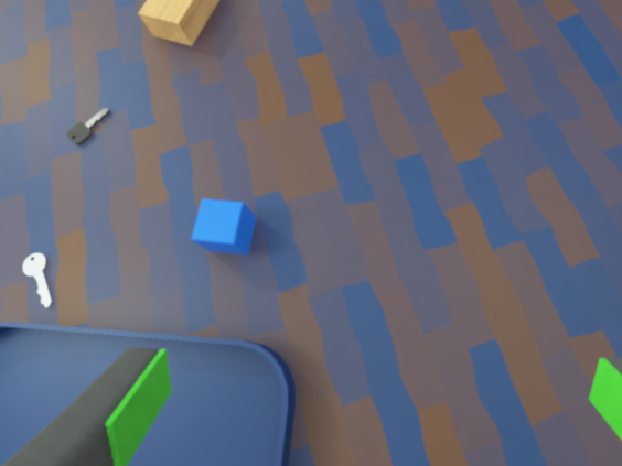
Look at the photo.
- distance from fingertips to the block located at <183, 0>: 42 centimeters
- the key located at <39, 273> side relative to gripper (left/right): left
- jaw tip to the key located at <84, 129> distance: 40 centimeters
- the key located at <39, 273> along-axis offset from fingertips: 22 centimeters
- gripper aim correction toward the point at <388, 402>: 2 centimeters to the right, 14 centimeters down
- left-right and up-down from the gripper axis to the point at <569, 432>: 14 centimeters to the right, 15 centimeters down
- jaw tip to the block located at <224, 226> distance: 23 centimeters
